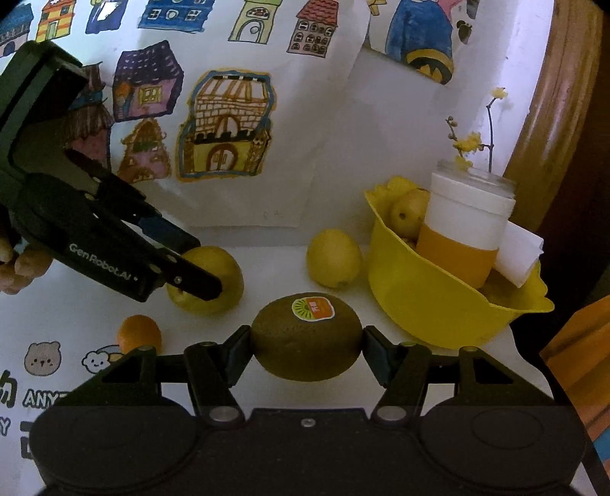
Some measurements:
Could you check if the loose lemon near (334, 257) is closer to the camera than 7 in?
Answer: No.
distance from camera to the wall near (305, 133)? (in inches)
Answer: About 9.8 in.
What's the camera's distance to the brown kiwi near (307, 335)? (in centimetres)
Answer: Roughly 12.0 cm from the viewpoint.
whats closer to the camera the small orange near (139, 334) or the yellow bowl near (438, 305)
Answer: Closer: the small orange
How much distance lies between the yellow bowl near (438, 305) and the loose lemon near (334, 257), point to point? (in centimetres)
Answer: Approximately 10.5 cm.
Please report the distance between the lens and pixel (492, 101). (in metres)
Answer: The depth is 0.261 m.
